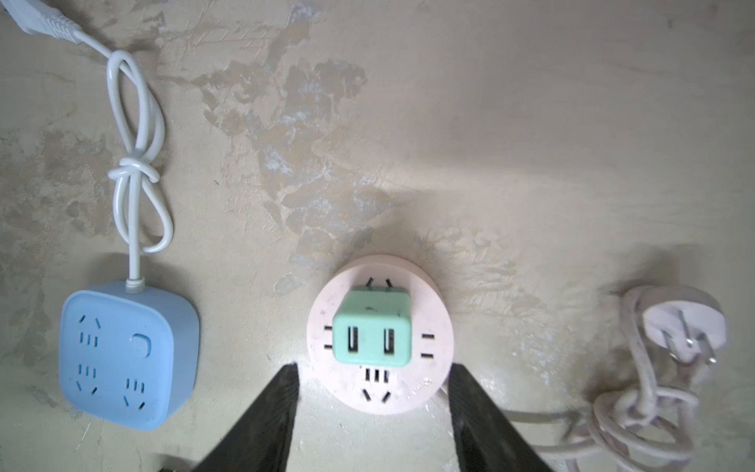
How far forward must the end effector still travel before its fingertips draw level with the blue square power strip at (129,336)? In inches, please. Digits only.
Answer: 3.2
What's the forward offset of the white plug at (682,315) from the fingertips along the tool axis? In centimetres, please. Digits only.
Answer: 5.9
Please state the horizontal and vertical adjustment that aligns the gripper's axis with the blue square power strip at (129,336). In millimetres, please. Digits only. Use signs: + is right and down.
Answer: (-185, 66)
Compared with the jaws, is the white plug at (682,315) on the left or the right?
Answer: right
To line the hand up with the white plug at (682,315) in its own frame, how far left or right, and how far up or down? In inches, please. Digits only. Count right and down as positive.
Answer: (7.2, 0.9)
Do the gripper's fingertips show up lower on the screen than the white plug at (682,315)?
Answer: yes
